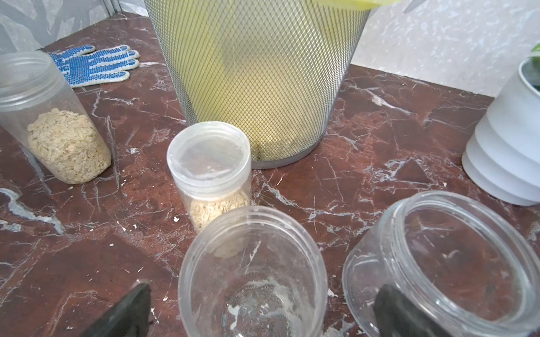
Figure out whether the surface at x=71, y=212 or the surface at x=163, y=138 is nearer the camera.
the surface at x=71, y=212
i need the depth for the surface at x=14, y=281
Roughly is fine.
around 20 centimeters
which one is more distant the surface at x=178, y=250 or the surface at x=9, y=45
the surface at x=9, y=45
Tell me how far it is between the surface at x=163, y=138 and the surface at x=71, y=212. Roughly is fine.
around 13 centimeters
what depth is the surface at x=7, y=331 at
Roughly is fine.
around 18 centimeters
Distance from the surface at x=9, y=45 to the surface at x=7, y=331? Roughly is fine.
around 58 centimeters
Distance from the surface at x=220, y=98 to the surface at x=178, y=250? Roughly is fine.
around 15 centimeters
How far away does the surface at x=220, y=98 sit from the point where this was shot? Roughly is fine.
around 22 centimeters
